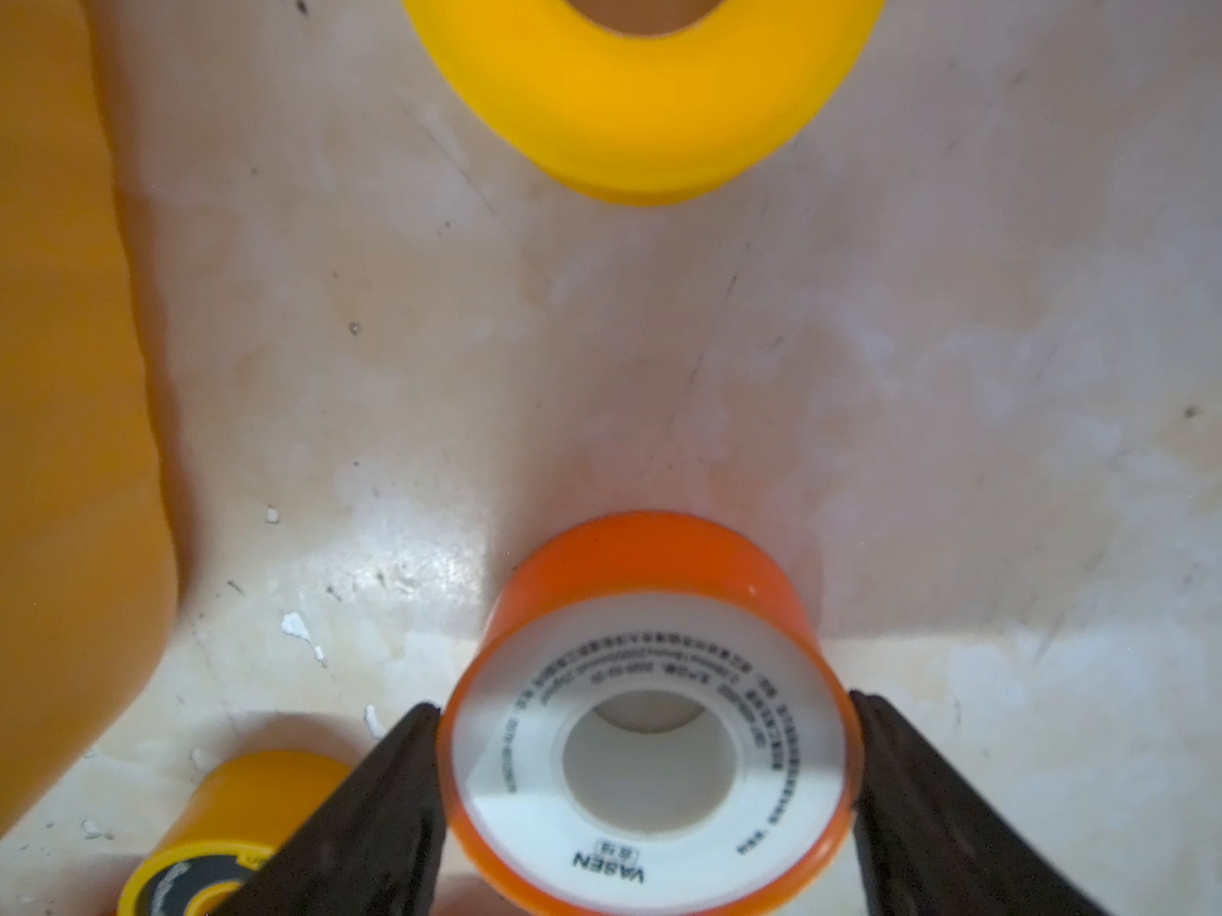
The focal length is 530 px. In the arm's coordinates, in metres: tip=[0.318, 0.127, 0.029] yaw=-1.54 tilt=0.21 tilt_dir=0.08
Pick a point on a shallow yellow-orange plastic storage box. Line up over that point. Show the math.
Shallow yellow-orange plastic storage box: at (41, 533)
Spot straight below the gripper: (653, 659)
Offset right in the picture ≈ -0.089 m
Offset up in the picture ≈ 0.041 m
Picture right, in the arm's axes = (cos(yaw), sin(yaw)) = (cos(-1.54), sin(-1.54)) = (0.031, -1.000)
Picture up, in the arm's axes = (-sin(yaw), cos(yaw)) = (1.000, 0.031)
Move = offset right × picture right + offset up × picture up = -0.089 × (0.031, -1.000) + 0.041 × (1.000, 0.031) = (0.038, 0.090) m
New position = tip + move = (0.318, 0.127) + (0.038, 0.090) = (0.356, 0.217) m
Distance to move = √(0.038² + 0.090²) = 0.098 m
Already lined up (within 0.02 m)? 0.098 ≥ 0.02, so no
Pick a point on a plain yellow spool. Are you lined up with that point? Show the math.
Plain yellow spool: at (645, 119)
Spot straight below the gripper: (653, 659)
Offset right in the picture ≈ -0.001 m
Offset up in the picture ≈ 0.091 m
Picture right, in the arm's axes = (cos(yaw), sin(yaw)) = (cos(-1.54), sin(-1.54)) = (0.031, -1.000)
Picture up, in the arm's axes = (-sin(yaw), cos(yaw)) = (1.000, 0.031)
Move = offset right × picture right + offset up × picture up = -0.001 × (0.031, -1.000) + 0.091 × (1.000, 0.031) = (0.091, 0.004) m
New position = tip + move = (0.318, 0.127) + (0.091, 0.004) = (0.409, 0.131) m
Distance to move = √(0.091² + 0.004²) = 0.091 m
Lined up (within 0.02 m)? 0.091 ≥ 0.02, so no
